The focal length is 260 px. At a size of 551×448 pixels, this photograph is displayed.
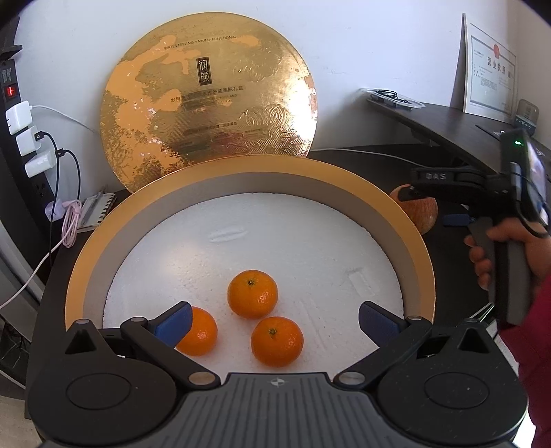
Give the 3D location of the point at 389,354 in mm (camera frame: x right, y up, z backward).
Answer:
(35, -35, -69)

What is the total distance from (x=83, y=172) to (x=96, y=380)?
0.561 meters

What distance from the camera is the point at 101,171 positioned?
1.438 feet

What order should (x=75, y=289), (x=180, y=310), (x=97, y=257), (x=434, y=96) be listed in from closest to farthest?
(x=180, y=310) < (x=75, y=289) < (x=97, y=257) < (x=434, y=96)

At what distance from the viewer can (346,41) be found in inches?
15.98

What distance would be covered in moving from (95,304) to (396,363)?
0.300 meters

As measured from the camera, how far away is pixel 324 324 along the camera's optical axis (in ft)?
0.799

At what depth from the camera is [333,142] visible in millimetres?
573

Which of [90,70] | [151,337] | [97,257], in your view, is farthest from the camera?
[90,70]

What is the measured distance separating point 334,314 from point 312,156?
39.5cm

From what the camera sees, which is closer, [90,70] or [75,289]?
[75,289]

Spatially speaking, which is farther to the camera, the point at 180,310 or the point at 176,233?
the point at 176,233

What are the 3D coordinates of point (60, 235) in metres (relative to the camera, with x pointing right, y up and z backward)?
(-0.435, 0.013, -0.373)

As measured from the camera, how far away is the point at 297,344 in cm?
19.8

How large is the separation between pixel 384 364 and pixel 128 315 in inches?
10.82

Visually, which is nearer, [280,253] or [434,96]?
[280,253]

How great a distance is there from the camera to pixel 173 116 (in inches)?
13.31

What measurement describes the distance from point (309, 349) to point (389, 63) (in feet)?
2.028

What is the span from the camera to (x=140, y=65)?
287mm

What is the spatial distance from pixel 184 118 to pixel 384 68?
1.527 feet

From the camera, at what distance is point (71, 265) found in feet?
1.065

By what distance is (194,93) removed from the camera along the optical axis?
334 millimetres

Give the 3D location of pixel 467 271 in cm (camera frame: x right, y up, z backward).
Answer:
(27.2, -4.3, -29.3)
